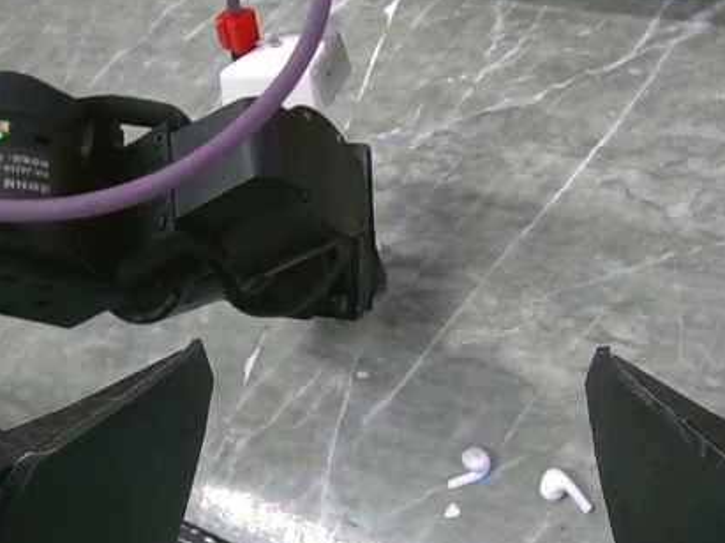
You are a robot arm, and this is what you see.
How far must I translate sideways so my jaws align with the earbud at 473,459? right 0.037 m
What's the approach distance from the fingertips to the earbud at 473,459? ~0.104 m
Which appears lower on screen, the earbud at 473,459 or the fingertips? the earbud at 473,459
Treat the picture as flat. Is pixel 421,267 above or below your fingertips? above
